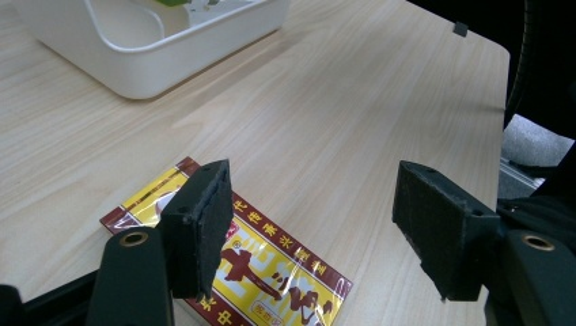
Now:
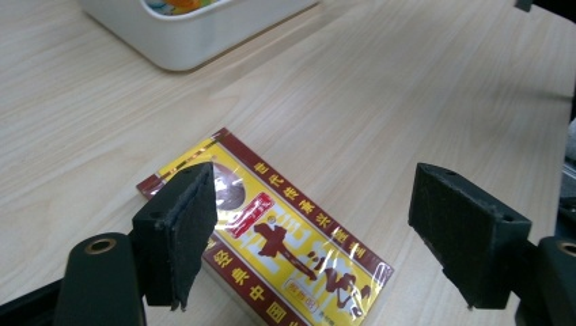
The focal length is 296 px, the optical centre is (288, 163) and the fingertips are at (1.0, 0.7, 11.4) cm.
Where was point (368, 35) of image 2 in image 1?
[325, 60]
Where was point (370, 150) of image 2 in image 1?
[329, 169]
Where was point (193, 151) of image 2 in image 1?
[158, 181]
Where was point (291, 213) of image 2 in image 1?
[255, 237]
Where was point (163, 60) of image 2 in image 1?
[126, 89]
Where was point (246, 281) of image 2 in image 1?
[213, 307]
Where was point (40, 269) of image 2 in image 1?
out of view
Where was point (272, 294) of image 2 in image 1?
[239, 317]
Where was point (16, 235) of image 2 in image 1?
out of view
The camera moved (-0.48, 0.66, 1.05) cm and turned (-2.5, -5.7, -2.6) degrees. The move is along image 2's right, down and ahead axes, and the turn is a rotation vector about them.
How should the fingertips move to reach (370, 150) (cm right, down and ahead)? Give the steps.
Match in image 1: (329, 169)
Lens distortion: small, but the parallax is too slight for a reliable depth
Depth ≈ 21.6 cm
Right of the camera = (x − centre x) × depth ÷ focal length = (370 − 288) × 21.6 ÷ 296 = 6.0 cm
Down from the camera = (y − centre y) × depth ÷ focal length = (150 − 163) × 21.6 ÷ 296 = -0.9 cm
Offset = (right, down, depth) − fingertips = (6.0, -0.9, 21.6) − (1.0, 0.7, 11.4) = (5.0, -1.6, 10.2) cm
Would the fingertips close on that exact spot? no
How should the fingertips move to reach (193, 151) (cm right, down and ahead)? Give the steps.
Match in image 1: (158, 181)
Lens distortion: small
With the camera's turn undone = (158, 181) rotated by (2.5, 5.7, 2.6) degrees = (192, 163)
Disparity in y = 163 − 151 = 12 px
Pixels from centre = 163 − 163 = 0 px
Depth = (focal length × move down − pixels from centre × move ahead) ÷ disparity = (296 × 0.66 − 0 × 1.05) ÷ 12 = (195.36 − 0) ÷ 12 = 195.36 ÷ 12 = 16.3 cm
Right of the camera = (x − centre x) × depth ÷ focal length = (193 − 288) × 16.3 ÷ 296 = -5.2 cm
Down from the camera = (y − centre y) × depth ÷ focal length = (151 − 163) × 16.3 ÷ 296 = -0.7 cm
Offset = (right, down, depth) − fingertips = (-5.2, -0.7, 16.3) − (1.0, 0.7, 11.4) = (-6.2, -1.4, 4.9) cm
Would the fingertips close on that exact spot? no
